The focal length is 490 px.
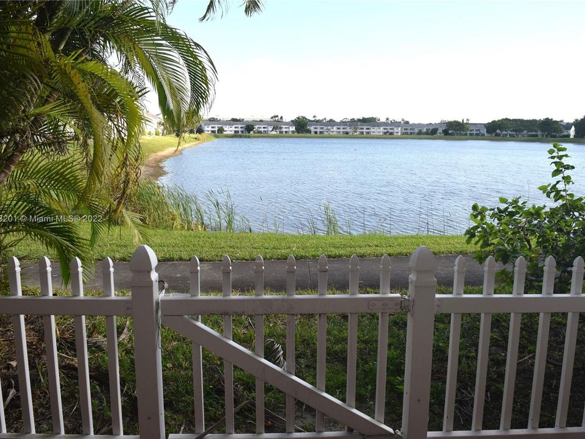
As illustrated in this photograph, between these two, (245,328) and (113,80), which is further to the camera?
(245,328)

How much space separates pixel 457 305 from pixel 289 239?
6581 mm

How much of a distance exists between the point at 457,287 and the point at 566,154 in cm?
215

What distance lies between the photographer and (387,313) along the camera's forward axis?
2.90 meters

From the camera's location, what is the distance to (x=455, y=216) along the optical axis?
15521mm

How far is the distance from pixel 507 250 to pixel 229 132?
72.6m

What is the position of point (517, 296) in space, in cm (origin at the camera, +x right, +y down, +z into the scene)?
(139, 47, 300)

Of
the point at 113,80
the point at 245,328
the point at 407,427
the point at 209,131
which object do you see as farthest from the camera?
the point at 209,131

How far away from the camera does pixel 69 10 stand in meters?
3.35

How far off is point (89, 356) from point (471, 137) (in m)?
61.1

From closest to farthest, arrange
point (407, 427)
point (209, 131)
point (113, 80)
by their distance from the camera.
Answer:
point (407, 427) < point (113, 80) < point (209, 131)

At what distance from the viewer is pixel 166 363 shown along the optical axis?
4327mm

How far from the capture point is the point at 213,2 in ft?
19.6

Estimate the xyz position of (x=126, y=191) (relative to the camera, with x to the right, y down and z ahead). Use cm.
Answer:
(-154, -26, 457)

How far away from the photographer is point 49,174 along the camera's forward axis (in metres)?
4.29

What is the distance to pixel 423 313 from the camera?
286cm

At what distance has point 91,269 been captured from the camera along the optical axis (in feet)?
16.2

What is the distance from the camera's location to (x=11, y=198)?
4230 mm

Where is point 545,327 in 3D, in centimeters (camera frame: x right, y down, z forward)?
(160, 69, 308)

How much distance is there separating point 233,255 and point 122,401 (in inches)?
155

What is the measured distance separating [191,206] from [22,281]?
23.8 feet

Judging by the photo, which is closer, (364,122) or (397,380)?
(397,380)

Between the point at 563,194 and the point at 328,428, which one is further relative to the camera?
the point at 563,194
